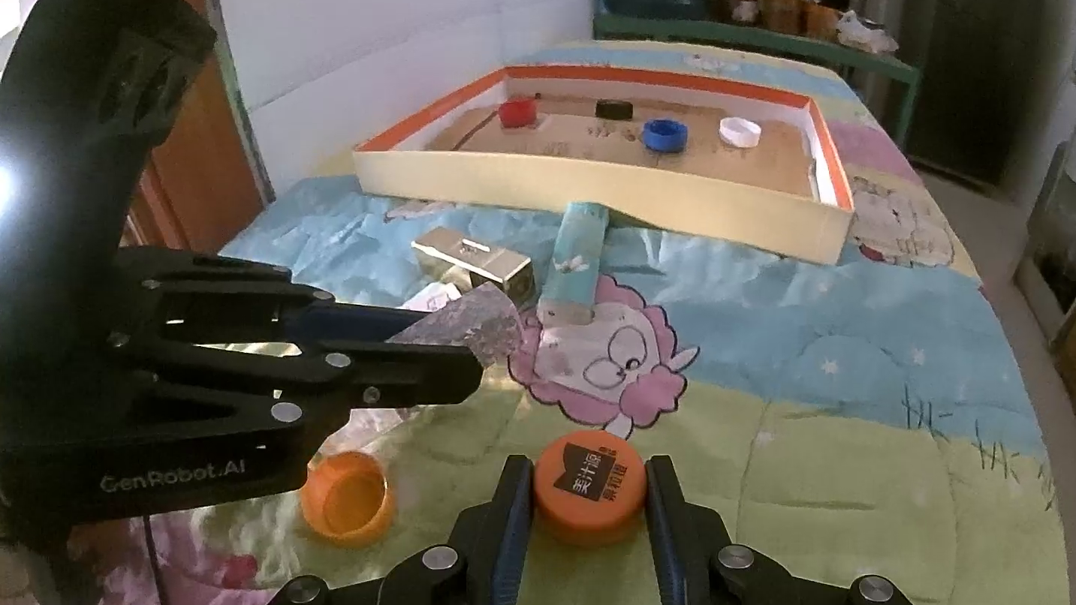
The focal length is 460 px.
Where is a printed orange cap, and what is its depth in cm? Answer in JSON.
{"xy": [590, 477], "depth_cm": 11.3}
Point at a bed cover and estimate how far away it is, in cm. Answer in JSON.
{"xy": [848, 412], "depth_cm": 15.0}
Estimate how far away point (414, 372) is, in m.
0.124
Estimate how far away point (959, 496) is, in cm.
12.1
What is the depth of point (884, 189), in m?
0.277
